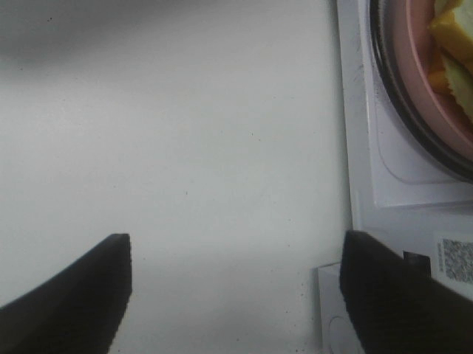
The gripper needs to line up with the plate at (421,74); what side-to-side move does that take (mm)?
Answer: right: 130
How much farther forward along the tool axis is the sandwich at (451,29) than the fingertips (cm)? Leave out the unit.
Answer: 16.1
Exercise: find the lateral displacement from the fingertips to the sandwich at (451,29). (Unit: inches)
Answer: right: 5.8
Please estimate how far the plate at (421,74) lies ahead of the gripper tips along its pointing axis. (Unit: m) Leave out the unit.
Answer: 0.157
